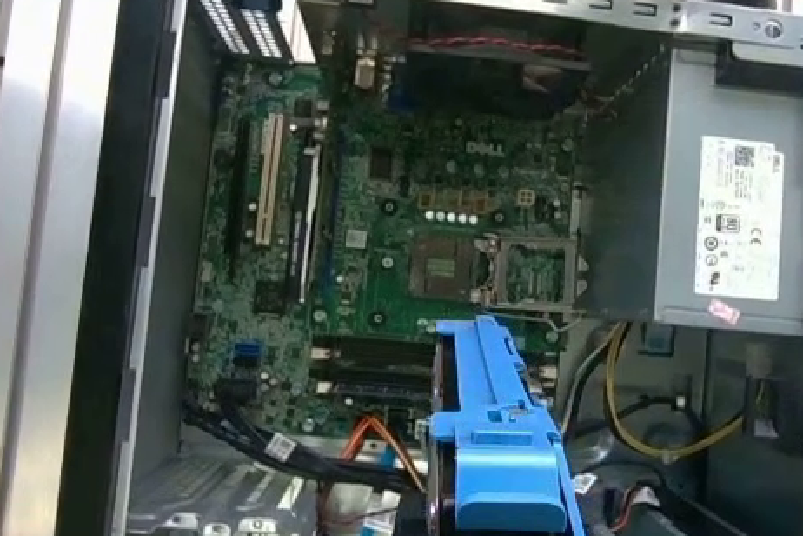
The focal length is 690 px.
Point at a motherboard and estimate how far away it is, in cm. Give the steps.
Location: (374, 216)
Opposite edges: (204, 237), (578, 283)
Size in pixels = sqrt((578 - 204)**2 + (283 - 237)**2) = 377 px
Physical size ~ 24.7 cm
Distance = focal length * physical size / size in pixels = 690 * 24.7 / 377 = 45.2 cm
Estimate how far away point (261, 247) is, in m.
0.456
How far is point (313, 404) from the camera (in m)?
0.451
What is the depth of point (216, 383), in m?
0.415
